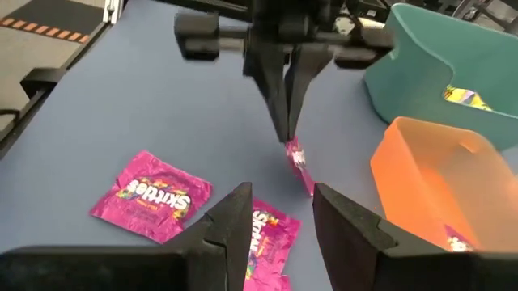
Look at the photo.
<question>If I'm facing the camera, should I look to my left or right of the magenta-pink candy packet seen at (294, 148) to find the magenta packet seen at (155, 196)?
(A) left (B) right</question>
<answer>(B) right</answer>
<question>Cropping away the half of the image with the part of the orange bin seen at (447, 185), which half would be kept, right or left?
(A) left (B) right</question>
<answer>(A) left</answer>
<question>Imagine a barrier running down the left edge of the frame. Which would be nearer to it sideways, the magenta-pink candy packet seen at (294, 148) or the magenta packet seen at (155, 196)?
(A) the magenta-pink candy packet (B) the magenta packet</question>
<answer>(B) the magenta packet</answer>
